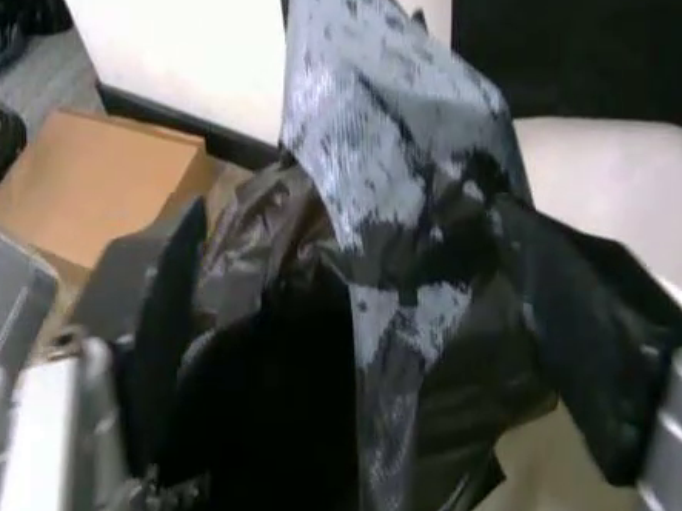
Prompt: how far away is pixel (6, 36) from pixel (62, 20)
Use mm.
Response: 112mm

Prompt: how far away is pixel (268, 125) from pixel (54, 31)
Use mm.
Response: 675mm

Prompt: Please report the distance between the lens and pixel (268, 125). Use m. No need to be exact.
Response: 0.66m

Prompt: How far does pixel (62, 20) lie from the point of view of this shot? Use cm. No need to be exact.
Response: 101cm

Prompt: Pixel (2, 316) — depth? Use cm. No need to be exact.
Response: 16cm

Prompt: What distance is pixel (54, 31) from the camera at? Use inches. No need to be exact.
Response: 40in

